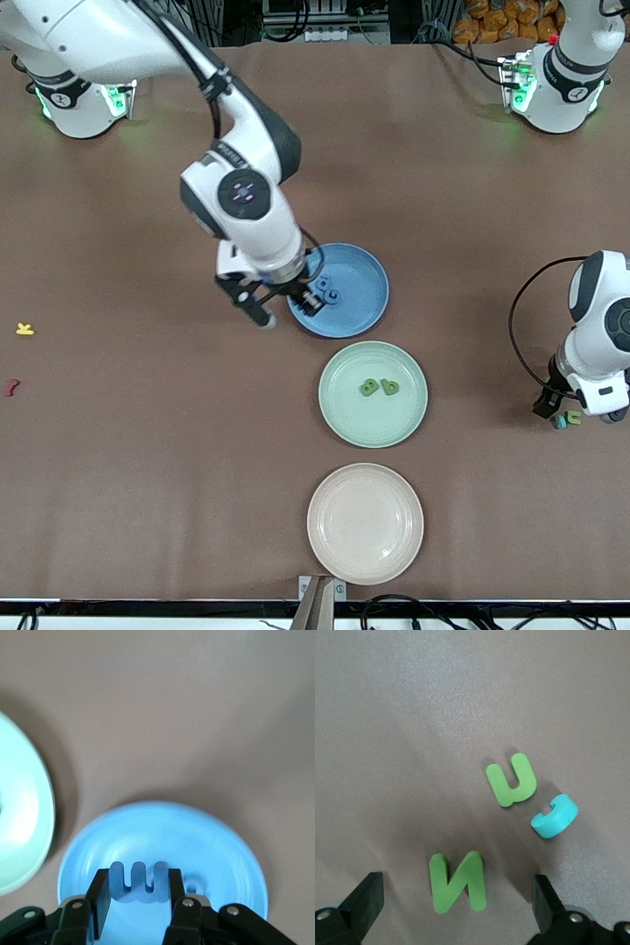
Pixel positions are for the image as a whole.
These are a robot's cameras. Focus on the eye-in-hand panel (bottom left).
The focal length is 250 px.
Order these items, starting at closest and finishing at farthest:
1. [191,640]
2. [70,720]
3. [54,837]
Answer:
[191,640] → [70,720] → [54,837]

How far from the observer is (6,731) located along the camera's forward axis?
248mm

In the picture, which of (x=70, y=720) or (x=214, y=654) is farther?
(x=70, y=720)

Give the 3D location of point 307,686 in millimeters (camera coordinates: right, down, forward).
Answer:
(130, -88, 220)

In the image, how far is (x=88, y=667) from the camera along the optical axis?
0.237 metres

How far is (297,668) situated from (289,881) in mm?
202

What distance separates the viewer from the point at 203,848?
24.6cm

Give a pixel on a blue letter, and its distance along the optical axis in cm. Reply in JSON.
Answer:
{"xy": [139, 881], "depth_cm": 15.1}

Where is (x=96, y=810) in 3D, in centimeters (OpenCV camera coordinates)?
(-6.4, 2.4, 26.5)

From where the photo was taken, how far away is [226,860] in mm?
242

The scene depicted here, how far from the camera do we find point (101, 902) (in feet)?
0.432

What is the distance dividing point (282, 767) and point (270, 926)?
17.1cm

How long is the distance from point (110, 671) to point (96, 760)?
0.280ft

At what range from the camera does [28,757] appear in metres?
0.247

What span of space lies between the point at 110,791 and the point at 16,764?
0.096m

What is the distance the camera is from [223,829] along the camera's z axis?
0.241 meters

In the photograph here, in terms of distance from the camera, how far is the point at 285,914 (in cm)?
26.5
